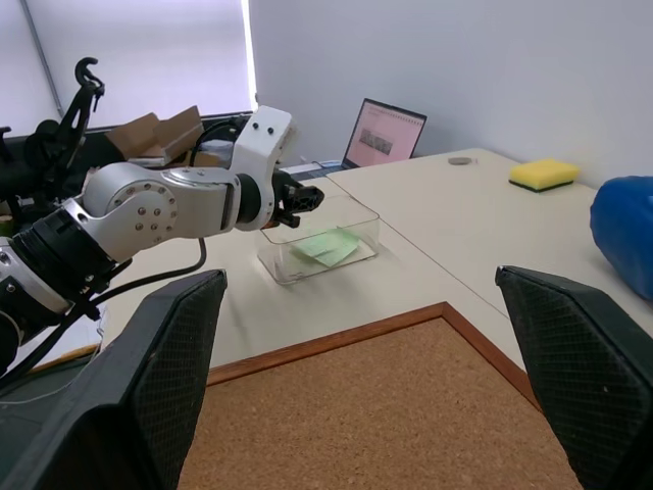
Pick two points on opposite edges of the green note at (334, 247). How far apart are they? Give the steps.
Physical span ≈ 7.6 cm
Edges: (307, 256), (359, 239)
Span in pixels = √((359 - 307)² + (256 - 239)²) = 55 px
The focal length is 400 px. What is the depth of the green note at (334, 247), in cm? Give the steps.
Depth = focal length · physical span / span in pixels = 400 · 7.6 / 55 = 55.3 cm
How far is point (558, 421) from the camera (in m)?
0.08
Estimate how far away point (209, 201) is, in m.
0.33
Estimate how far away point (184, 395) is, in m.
0.07
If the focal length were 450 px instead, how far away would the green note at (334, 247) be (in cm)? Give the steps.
Depth = focal length · physical span / span in pixels = 450 · 7.6 / 55 = 62.2 cm
